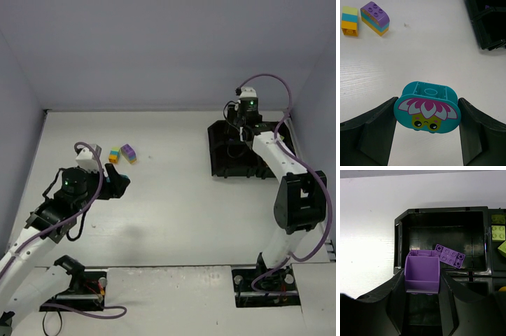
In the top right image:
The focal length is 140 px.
Distance from camera: which is greater, the white table at pixel (436, 52) or the black tray at pixel (505, 29)?
the black tray
In the real world, how wide is the cyan oval brick at pixel (425, 92) in centimetres?
around 5.6 centimetres
What distance separates the cyan oval brick at pixel (425, 92) from the camera in centimetres?
around 12.8 centimetres
